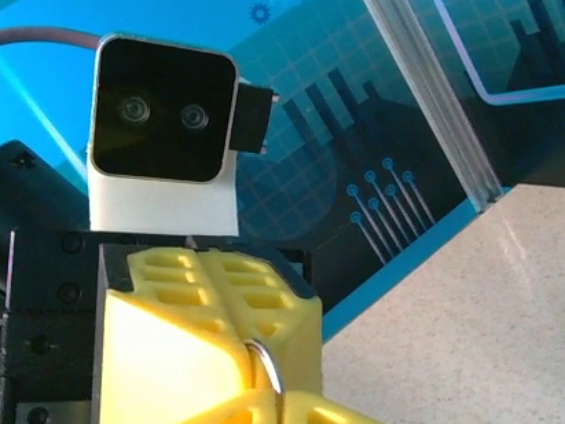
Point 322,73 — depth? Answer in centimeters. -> 80.7cm
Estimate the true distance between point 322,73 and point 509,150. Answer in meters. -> 0.306m
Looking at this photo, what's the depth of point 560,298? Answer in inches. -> 23.0in
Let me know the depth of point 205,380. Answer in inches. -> 3.8in
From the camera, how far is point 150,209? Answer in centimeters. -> 17.7cm
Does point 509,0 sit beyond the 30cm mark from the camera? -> Yes
